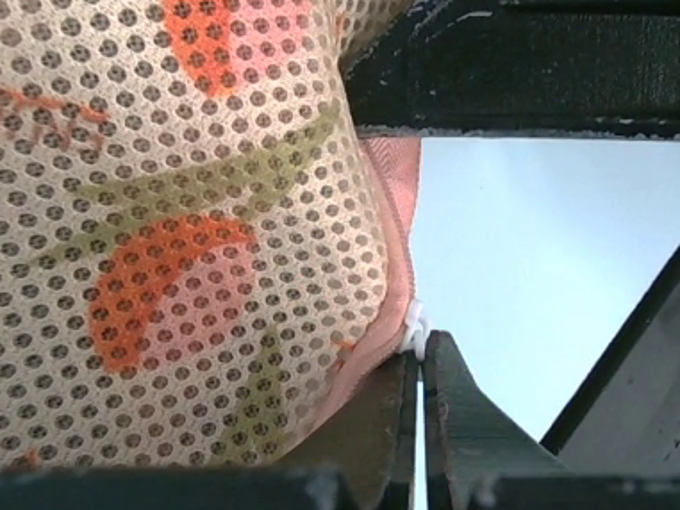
Guess how far the surface at x=588, y=389 is from the lens. I need it in cm.
Answer:
26.7
Which one's further back, the surface at x=463, y=336 or the surface at x=595, y=348?
Answer:
surface at x=595, y=348
Measured from the camera, is the surface at x=609, y=198 farther than the surface at x=429, y=234? (Y/N)
Answer:
Y.
Depth reading at the surface at x=570, y=307? I need it in cm.
Answer:
25.6
Give the depth of the surface at x=564, y=302 relative to the camera. I need it in cm.
Answer:
25.3
I need the actual distance from the surface at x=570, y=307 to the surface at x=429, y=234, not the on-screen one. I need it in cm.
Answer:
7.9
dist the surface at x=595, y=348 to the surface at x=588, y=389? I need it in cm.
Answer:
1.7
What's the 3D distance the surface at x=564, y=302 to the surface at x=463, y=336? I need it in cm.
Answer:
5.4
